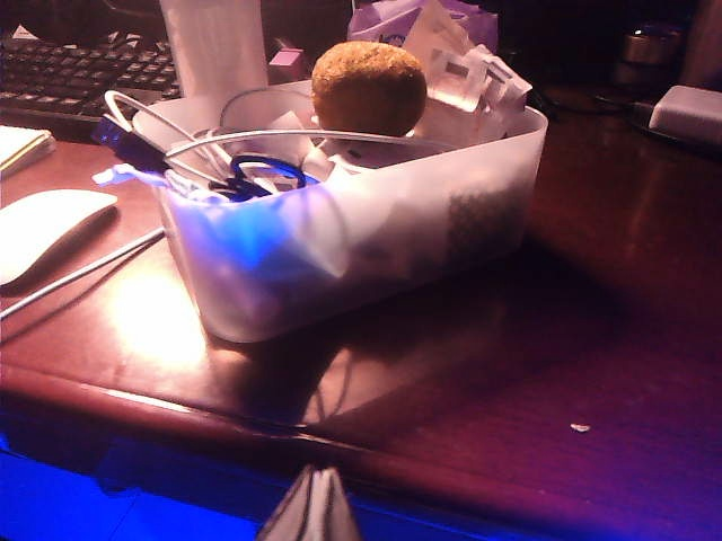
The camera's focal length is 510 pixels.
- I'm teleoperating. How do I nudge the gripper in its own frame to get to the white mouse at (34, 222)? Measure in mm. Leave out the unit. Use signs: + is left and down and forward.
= (216, 57, 248)
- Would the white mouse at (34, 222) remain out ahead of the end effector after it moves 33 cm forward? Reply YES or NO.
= NO
